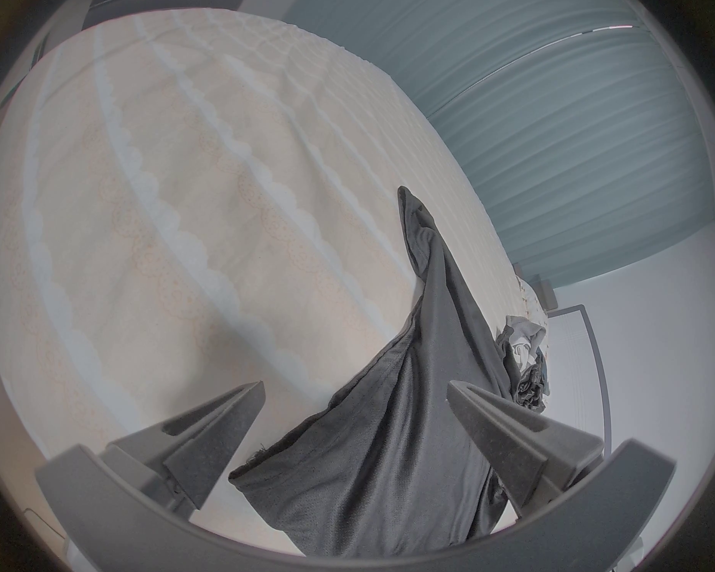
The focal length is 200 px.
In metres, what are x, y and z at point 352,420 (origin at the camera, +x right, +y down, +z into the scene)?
(-0.003, 0.090, 0.117)

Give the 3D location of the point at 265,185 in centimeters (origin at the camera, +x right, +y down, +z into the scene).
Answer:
(-6.6, -7.3, 12.7)

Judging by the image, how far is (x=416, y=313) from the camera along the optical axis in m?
0.197

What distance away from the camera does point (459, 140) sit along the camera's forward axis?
109.0 centimetres

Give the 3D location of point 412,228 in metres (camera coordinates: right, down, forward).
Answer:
(0.072, -0.076, 0.251)

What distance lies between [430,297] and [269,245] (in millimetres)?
155

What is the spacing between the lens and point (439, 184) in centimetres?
43.9

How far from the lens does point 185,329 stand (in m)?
0.076

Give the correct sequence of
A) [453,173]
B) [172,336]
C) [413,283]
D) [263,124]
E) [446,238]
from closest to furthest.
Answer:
[172,336], [263,124], [413,283], [446,238], [453,173]

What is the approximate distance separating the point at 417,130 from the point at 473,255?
1.502 feet

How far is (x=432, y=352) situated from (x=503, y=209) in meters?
1.592

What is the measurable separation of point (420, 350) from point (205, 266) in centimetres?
17.5

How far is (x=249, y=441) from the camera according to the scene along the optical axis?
7.8 cm

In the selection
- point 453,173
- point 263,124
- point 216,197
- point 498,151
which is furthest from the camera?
point 498,151

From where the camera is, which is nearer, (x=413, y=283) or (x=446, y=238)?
(x=413, y=283)

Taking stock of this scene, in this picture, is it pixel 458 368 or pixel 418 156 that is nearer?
pixel 458 368

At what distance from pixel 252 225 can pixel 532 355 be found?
0.733 meters

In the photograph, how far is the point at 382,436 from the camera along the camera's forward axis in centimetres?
12.9

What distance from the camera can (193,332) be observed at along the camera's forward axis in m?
0.079

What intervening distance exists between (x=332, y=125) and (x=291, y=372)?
278mm

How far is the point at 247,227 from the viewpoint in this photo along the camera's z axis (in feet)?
0.367

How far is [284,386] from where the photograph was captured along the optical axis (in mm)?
101
